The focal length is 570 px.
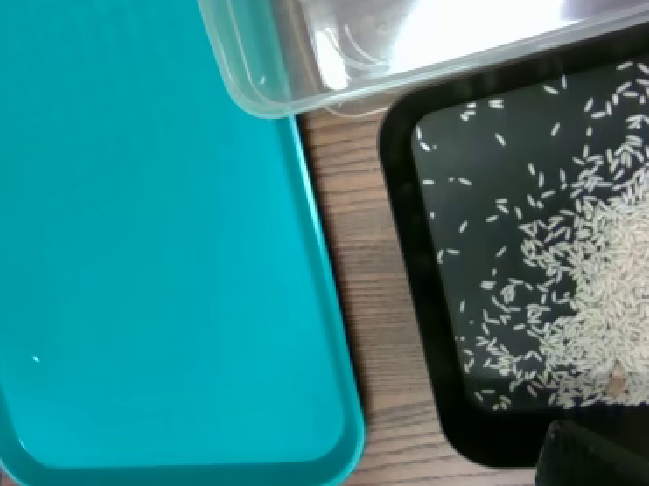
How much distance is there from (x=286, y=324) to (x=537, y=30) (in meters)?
0.204

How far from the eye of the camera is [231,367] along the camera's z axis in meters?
0.359

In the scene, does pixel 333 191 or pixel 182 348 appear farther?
pixel 182 348

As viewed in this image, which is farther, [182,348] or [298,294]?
[182,348]

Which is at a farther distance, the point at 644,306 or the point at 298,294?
the point at 298,294

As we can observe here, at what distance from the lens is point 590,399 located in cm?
30.3

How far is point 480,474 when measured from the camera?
0.329 m

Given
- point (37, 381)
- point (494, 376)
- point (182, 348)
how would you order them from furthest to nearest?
point (37, 381)
point (182, 348)
point (494, 376)

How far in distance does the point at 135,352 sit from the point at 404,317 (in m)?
0.185

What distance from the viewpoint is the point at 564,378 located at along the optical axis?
0.998ft

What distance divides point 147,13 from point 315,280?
189mm

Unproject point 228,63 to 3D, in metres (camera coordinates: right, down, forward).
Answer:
(-0.037, -0.069, 0.215)

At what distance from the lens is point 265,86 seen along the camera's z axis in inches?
9.17

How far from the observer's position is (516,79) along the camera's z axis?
0.282 metres

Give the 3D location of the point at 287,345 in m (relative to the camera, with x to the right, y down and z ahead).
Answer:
(-0.023, 0.062, 0.345)

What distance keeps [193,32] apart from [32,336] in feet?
0.820

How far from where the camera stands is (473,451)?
316 mm

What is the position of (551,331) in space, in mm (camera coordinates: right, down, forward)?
(115, 45, 301)

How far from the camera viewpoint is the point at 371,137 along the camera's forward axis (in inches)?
12.22

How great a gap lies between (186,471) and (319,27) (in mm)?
298

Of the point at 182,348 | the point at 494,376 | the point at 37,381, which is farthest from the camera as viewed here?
the point at 37,381

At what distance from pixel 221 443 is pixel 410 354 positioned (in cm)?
14.4

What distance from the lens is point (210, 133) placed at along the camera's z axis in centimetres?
33.3
